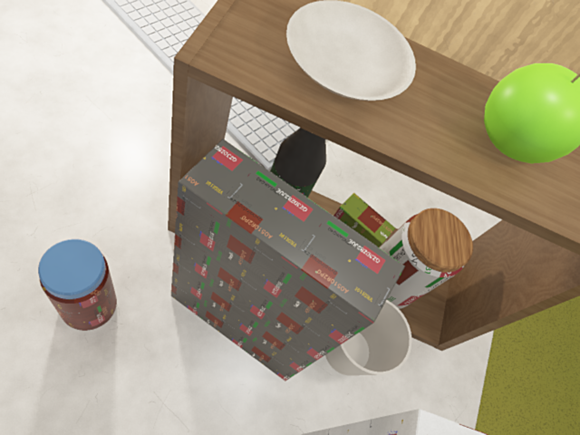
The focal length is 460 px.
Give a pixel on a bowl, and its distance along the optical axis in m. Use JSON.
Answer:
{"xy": [351, 50], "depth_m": 0.409}

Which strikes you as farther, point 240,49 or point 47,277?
point 47,277

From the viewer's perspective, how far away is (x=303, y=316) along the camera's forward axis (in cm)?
39.6

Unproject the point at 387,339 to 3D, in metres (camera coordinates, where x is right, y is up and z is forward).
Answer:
(0.123, -0.153, 0.574)

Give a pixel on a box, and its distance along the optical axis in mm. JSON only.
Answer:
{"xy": [272, 264], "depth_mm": 357}

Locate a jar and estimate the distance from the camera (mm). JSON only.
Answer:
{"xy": [78, 284], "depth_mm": 435}

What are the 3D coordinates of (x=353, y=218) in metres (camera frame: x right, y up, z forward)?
(0.086, -0.002, 0.613)

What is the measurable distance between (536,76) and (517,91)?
0.016 metres

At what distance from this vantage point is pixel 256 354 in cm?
55.5

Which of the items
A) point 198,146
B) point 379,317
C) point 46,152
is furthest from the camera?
point 46,152

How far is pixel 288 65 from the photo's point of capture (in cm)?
38.6

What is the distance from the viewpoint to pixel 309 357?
1.504 ft

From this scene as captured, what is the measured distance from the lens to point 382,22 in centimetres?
41.4

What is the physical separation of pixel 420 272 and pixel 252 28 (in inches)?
12.51

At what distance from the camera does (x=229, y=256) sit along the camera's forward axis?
391mm

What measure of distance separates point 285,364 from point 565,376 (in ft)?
4.707

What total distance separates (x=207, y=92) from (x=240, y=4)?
3.52 inches

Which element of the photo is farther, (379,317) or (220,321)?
(379,317)

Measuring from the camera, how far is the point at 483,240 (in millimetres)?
632

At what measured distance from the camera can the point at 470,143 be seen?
1.302 feet
